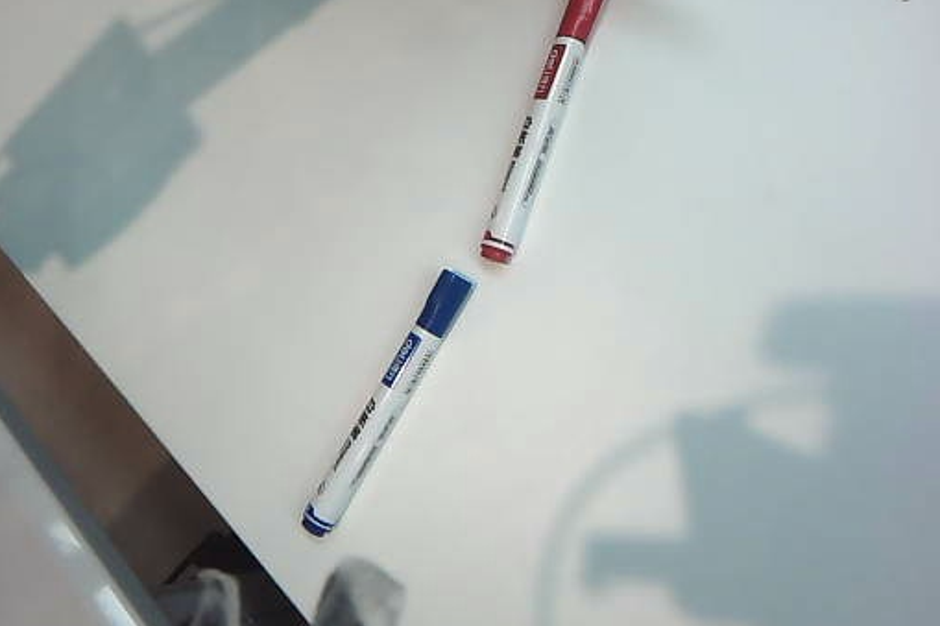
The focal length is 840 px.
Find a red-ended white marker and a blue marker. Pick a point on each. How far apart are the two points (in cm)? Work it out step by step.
Red-ended white marker: at (540, 128), depth ≈ 40.4 cm
Blue marker: at (449, 294), depth ≈ 40.4 cm
Offset in the image plane ≈ 9.1 cm
Depth offset = 40.4 - 40.4 = 0.0 cm
Straight-line distance = √(offset in the image plane² + depth offset²) = √(9.1² + 0.0²) = 9.1 cm
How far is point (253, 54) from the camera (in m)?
0.482
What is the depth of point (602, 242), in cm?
39.7
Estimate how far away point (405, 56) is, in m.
0.449
